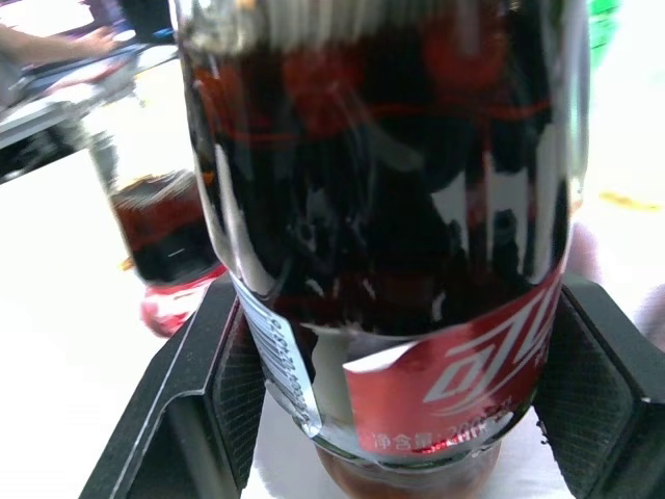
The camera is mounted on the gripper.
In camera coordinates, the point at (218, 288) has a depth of 0.075 m.
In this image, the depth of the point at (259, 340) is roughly 0.065 m.
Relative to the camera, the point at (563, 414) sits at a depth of 0.068 m.
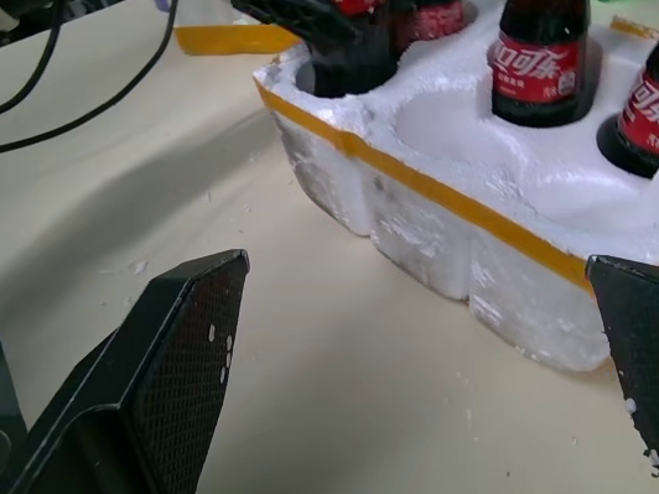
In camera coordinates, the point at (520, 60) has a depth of 0.259 m.
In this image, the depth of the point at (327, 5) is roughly 0.256 m.
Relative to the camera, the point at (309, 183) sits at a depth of 0.329 m.
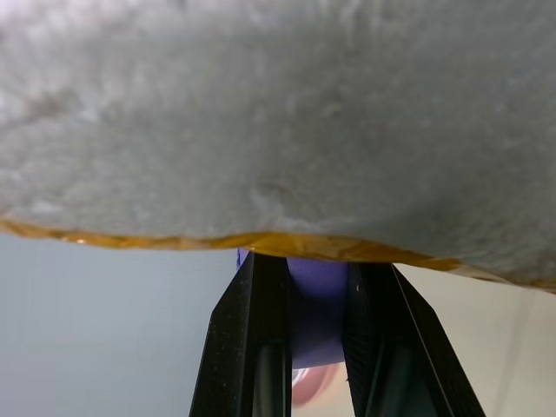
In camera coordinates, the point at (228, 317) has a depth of 0.063 m.
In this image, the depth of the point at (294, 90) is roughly 0.047 m.
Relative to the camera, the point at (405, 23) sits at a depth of 0.043 m.
